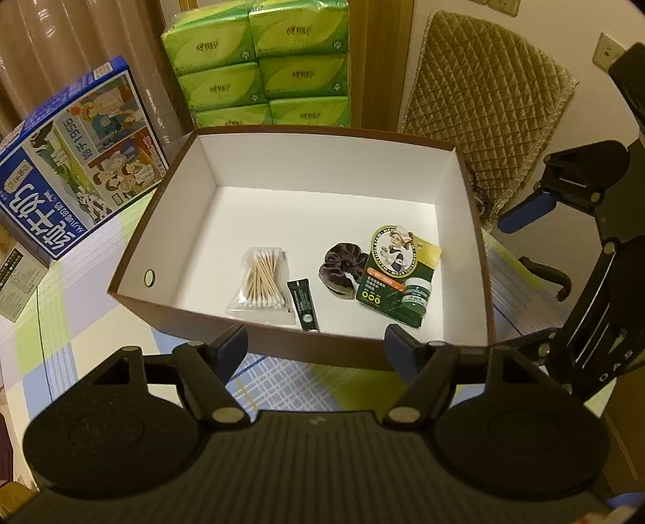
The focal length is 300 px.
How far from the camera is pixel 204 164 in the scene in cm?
38.8

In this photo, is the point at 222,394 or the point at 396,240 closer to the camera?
the point at 222,394

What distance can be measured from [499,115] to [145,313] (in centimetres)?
84.6

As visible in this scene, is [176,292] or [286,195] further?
[286,195]

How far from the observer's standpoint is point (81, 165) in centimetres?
33.1

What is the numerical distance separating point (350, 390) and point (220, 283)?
0.663 ft

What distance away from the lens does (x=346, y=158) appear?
14.41 inches

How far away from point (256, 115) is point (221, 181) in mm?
132

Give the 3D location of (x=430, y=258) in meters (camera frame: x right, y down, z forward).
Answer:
(0.133, -0.005, 0.343)

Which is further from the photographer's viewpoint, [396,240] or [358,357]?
[396,240]

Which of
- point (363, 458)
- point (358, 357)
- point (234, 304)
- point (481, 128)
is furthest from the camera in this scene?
point (481, 128)

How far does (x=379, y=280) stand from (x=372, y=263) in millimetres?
22

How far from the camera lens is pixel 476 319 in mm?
233

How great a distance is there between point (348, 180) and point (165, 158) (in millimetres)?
303

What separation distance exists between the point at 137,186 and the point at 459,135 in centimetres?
83.1

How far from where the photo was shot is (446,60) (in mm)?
650

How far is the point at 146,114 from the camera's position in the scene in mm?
351

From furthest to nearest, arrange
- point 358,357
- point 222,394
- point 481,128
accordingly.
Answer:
point 481,128
point 358,357
point 222,394

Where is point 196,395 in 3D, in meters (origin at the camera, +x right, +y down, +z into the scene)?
(-0.032, 0.034, 0.067)

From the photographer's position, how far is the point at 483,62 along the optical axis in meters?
0.556

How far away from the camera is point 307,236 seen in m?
0.391

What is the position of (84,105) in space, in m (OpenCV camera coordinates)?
(-0.320, -0.213, 0.270)

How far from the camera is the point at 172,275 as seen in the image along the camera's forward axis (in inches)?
13.49
